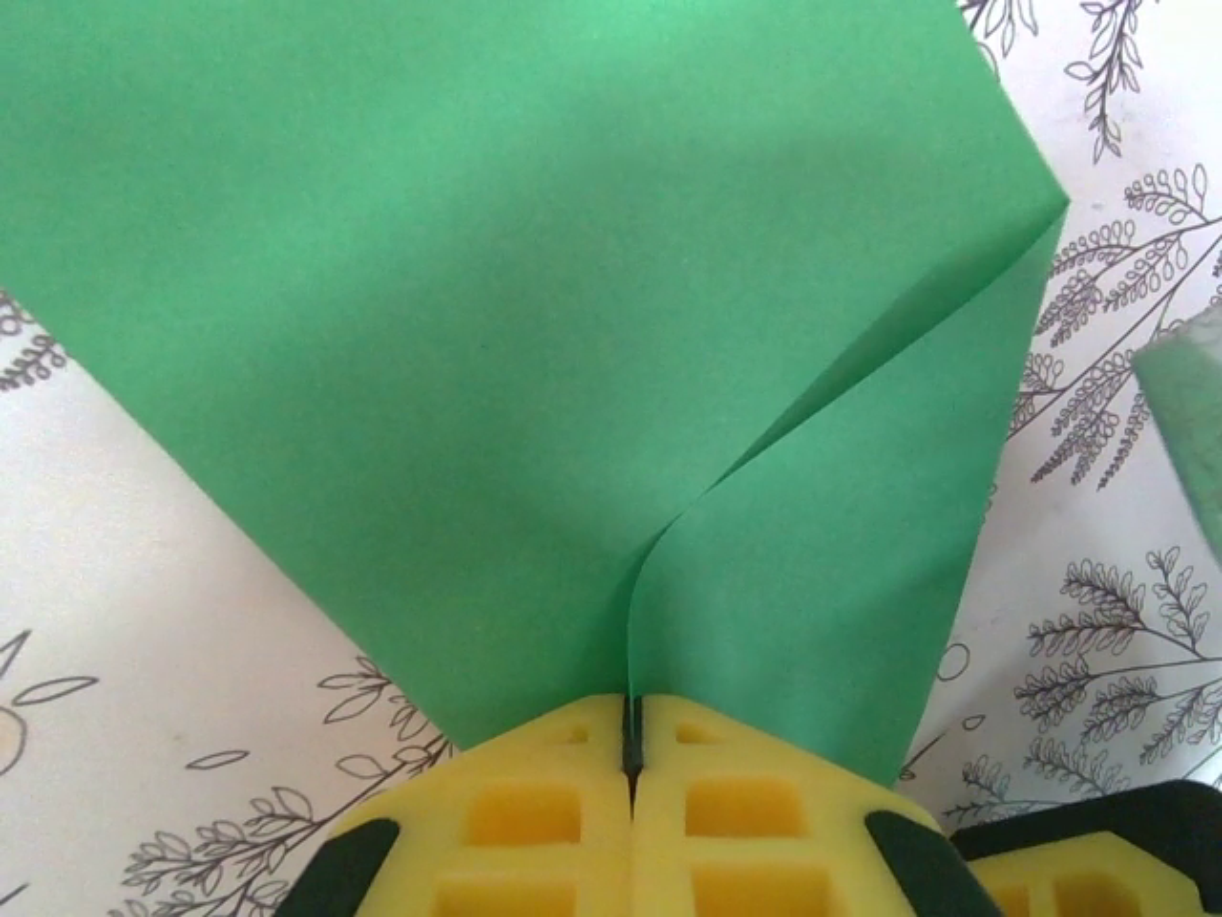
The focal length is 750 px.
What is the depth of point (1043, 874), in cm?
9.6
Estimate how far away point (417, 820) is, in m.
0.063
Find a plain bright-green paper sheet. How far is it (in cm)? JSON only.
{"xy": [455, 285], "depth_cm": 7.8}
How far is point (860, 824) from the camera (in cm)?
6.1
